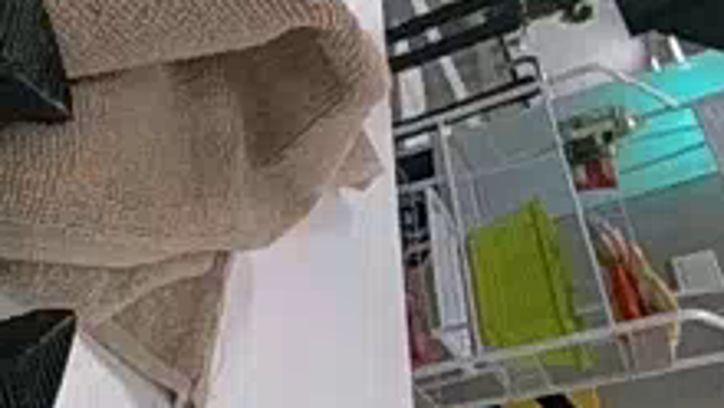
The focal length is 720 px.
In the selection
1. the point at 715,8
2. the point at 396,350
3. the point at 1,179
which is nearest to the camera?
the point at 1,179

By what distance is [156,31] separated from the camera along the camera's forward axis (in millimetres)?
195

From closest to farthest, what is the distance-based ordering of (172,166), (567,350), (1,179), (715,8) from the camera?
(1,179), (172,166), (567,350), (715,8)

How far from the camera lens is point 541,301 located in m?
1.57

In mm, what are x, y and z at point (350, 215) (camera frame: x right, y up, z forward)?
(-10, -8, 520)

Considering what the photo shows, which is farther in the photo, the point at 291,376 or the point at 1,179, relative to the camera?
the point at 291,376

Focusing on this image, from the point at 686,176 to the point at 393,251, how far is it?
6.705 ft

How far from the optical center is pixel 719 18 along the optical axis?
2.06 metres

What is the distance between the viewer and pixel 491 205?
2.03 m

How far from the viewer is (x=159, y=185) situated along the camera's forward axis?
23.3 centimetres

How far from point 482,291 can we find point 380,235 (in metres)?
1.14

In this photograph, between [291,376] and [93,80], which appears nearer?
[93,80]

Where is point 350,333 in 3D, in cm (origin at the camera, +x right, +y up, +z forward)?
(-0.8, -8.2, 45.3)

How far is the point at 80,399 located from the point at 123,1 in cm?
12.4

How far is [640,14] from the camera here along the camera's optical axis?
6.728 ft

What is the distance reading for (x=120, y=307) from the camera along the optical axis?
0.766 feet

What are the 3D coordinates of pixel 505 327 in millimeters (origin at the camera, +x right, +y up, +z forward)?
(310, -271, 1583)

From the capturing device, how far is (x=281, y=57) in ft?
0.84

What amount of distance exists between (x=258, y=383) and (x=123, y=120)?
0.16 m

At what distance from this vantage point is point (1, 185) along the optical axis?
0.585ft

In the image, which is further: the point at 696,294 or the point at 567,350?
the point at 696,294

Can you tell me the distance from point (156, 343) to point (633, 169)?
2323mm

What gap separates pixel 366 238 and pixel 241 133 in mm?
273
